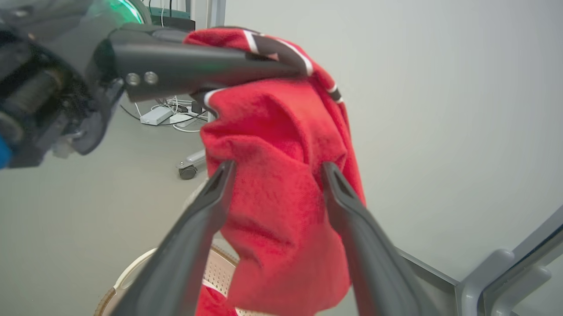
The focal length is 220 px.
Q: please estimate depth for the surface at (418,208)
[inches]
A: 22.1
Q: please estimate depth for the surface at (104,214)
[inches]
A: 24.9
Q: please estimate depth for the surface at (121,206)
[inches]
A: 26.3
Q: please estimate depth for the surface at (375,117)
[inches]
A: 21.4
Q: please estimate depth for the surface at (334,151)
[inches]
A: 4.3
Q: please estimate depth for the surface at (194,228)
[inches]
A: 2.7
